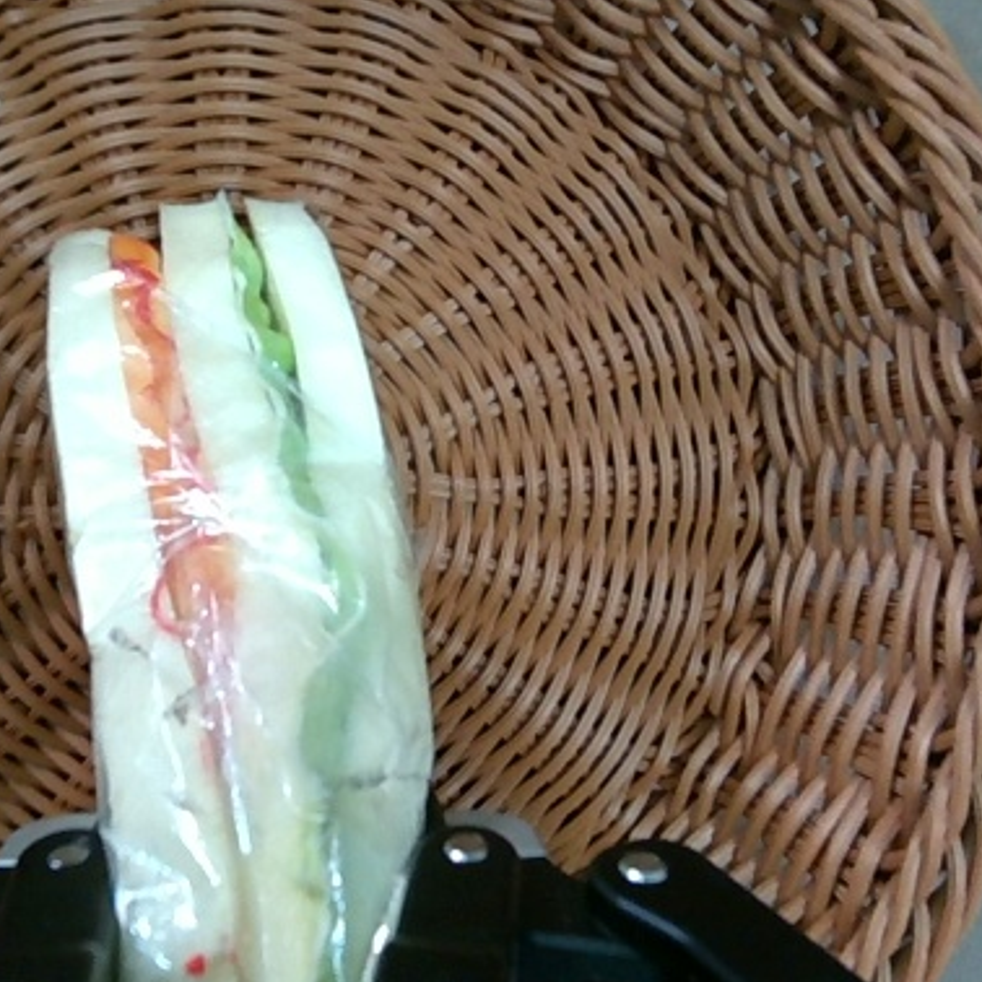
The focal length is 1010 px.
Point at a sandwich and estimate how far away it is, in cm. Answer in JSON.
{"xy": [237, 536], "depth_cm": 12.4}
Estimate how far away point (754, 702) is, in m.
0.206
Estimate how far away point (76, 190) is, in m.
0.204
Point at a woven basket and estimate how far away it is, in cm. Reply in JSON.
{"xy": [653, 167], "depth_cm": 21.2}
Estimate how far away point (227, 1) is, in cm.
20.2
